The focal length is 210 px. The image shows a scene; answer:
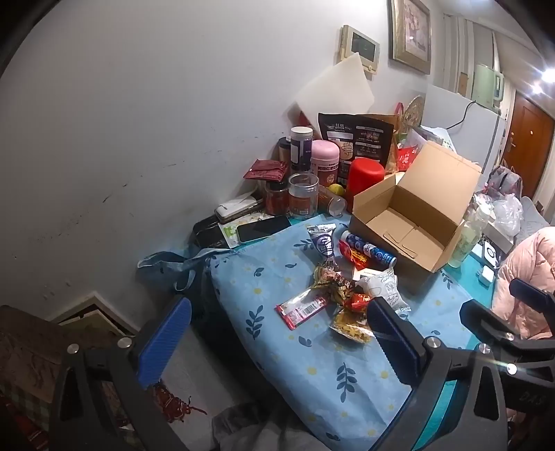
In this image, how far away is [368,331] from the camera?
32.0 centimetres

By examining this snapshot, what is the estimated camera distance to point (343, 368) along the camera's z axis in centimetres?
30.2

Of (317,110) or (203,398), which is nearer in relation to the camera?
(203,398)

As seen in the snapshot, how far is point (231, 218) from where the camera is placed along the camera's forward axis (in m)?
0.602

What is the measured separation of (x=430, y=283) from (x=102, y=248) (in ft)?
2.962

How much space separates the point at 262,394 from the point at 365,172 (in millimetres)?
703

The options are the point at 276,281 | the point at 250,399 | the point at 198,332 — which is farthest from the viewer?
the point at 198,332

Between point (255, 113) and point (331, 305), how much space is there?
1.731 ft

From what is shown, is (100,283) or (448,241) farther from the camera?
(100,283)

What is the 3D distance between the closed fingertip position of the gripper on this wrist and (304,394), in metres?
0.275

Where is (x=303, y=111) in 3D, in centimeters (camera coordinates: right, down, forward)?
(8.1, -37.3, 56.9)

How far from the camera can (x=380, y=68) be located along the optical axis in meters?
0.634

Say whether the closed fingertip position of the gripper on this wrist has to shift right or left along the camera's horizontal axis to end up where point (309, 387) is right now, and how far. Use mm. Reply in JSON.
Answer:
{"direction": "right", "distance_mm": 54}

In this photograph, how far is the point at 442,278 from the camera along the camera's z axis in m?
0.417

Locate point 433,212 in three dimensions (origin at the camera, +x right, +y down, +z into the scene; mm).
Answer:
(448, -64, 489)

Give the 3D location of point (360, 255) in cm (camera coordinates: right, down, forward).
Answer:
(19.0, 4.8, 45.4)

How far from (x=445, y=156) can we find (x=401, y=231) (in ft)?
1.046

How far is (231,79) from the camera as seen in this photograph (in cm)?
43.3

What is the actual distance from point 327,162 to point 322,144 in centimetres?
6.1

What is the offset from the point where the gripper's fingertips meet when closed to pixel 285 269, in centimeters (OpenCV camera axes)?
(2.0, 4.2, 34.2)

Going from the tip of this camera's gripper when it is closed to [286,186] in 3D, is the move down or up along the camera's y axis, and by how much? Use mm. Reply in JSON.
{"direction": "up", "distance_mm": 163}

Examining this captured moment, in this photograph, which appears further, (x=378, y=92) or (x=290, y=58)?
(x=378, y=92)

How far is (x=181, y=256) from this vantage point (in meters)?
0.616

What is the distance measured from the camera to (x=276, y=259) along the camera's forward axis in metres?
0.494

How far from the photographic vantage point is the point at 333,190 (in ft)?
2.066

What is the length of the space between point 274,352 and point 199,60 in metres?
0.650

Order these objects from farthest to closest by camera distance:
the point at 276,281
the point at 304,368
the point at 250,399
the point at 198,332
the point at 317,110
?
the point at 198,332 > the point at 317,110 > the point at 250,399 > the point at 276,281 > the point at 304,368
